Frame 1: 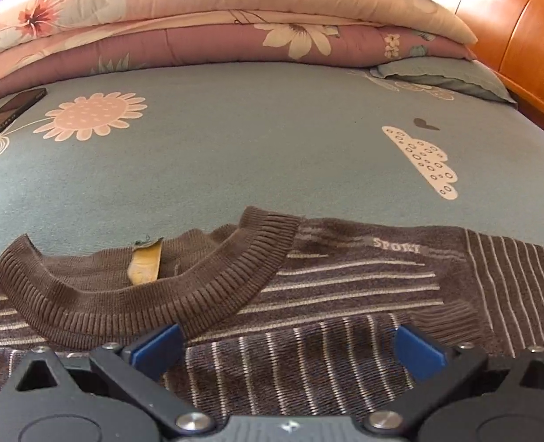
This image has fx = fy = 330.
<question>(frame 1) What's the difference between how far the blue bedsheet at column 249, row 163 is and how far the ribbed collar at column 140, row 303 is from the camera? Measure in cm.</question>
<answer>By about 12.6 centimeters.</answer>
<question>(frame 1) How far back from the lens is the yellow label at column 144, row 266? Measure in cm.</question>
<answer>Maybe 17.8 centimeters.</answer>
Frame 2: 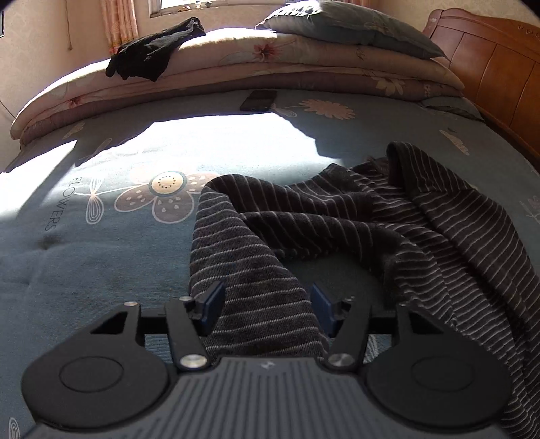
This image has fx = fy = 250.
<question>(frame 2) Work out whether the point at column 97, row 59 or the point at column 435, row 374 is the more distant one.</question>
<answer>The point at column 97, row 59.</answer>
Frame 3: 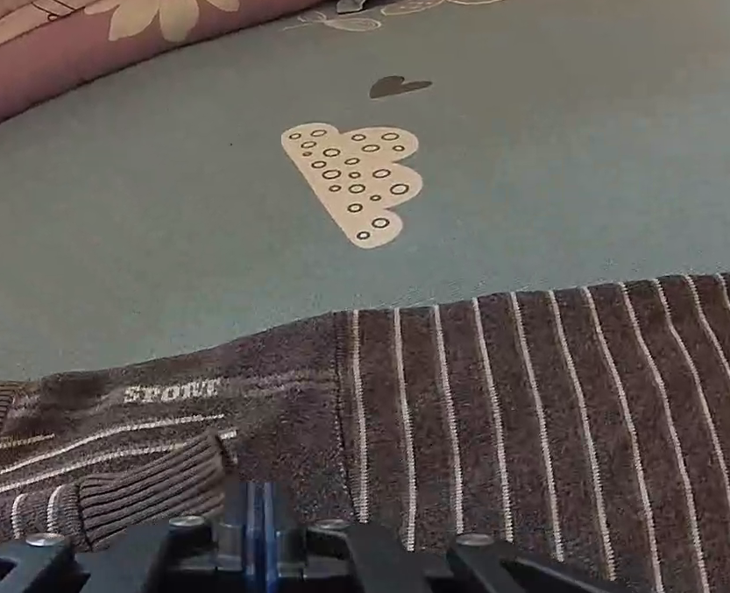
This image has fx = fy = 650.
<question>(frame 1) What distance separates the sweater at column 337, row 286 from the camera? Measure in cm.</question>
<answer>18.1 centimeters, roughly.</answer>
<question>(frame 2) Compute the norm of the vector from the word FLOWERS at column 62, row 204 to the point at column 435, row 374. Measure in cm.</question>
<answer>Straight line: 51.9 centimeters.</answer>
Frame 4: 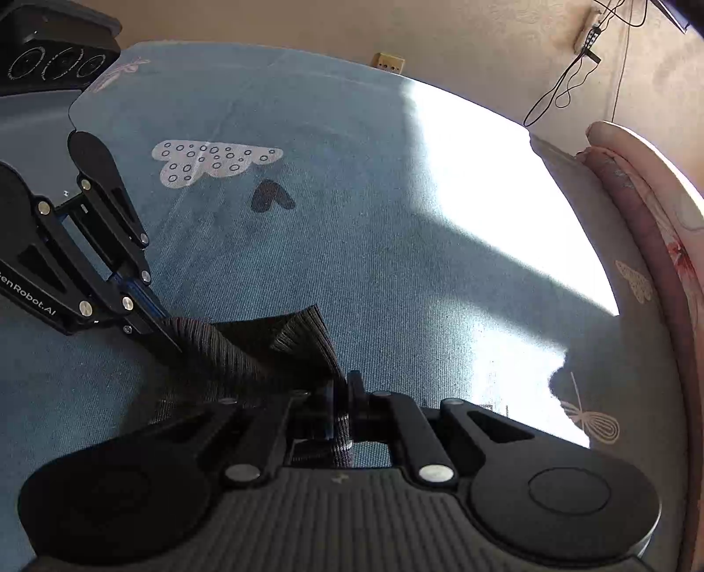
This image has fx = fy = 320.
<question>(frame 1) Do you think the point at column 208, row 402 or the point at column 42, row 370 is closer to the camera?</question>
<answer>Pretty sure it's the point at column 42, row 370.</answer>
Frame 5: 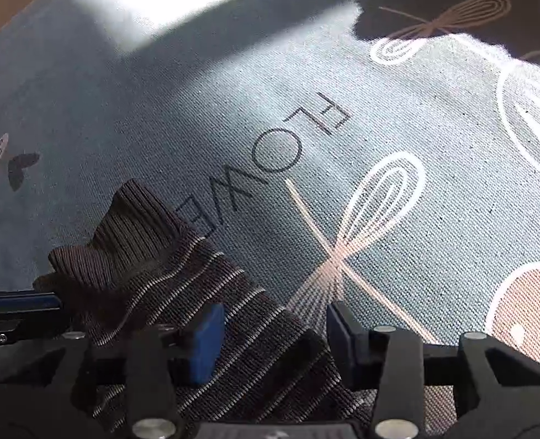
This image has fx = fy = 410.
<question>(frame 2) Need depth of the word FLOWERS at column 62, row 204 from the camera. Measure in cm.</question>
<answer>34.4 centimeters or so.</answer>
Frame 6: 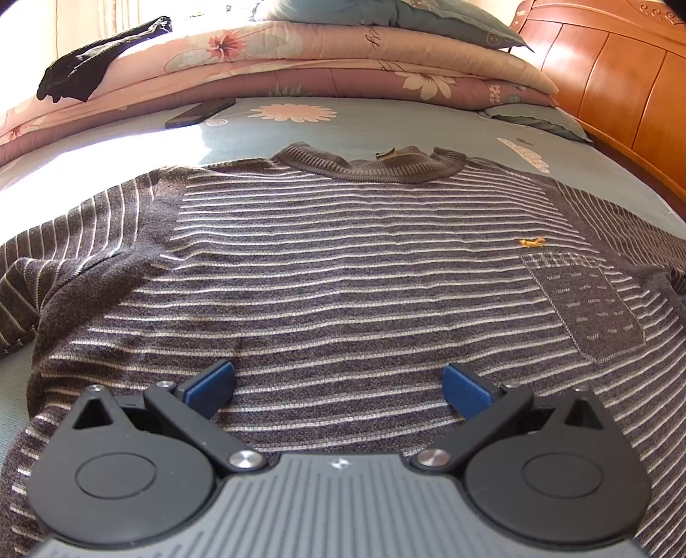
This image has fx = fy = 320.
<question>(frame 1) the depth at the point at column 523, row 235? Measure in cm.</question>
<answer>I'd estimate 25.4 centimeters.</answer>
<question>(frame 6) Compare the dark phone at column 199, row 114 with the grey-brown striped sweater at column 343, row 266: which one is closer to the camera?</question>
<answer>The nearer one is the grey-brown striped sweater.</answer>
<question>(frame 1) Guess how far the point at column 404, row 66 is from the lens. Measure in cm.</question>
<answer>Approximately 59.0 centimeters.</answer>
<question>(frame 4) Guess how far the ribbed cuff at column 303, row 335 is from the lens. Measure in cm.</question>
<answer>It's about 15.9 centimeters away.</answer>
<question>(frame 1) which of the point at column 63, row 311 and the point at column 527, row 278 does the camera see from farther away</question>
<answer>The point at column 527, row 278 is further.</answer>
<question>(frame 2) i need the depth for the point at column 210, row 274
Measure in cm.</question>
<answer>It's about 23.5 centimeters away.</answer>
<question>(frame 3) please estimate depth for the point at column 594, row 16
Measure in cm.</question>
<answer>I'd estimate 49.5 centimeters.</answer>
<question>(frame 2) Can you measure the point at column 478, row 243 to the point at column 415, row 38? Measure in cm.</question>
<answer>That's roughly 88.3 centimeters.</answer>
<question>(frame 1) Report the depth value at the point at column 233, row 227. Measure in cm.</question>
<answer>It's 21.0 centimeters away.</answer>
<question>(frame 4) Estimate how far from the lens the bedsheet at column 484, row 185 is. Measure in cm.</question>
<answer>It's about 34.5 centimeters away.</answer>
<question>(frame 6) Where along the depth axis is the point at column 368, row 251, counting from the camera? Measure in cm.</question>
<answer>Around 21.0 centimeters.</answer>
